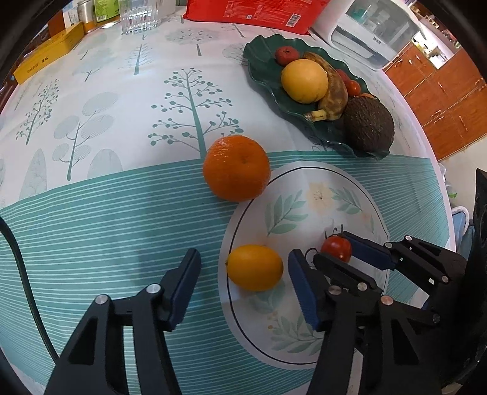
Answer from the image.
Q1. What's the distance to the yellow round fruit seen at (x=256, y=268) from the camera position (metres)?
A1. 0.107 metres.

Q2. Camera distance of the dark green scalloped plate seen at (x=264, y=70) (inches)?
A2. 6.9 inches.

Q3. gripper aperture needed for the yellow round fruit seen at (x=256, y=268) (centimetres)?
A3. 3.6 centimetres.

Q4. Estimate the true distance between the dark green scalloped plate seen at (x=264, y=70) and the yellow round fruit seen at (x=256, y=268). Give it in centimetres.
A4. 20.7 centimetres.

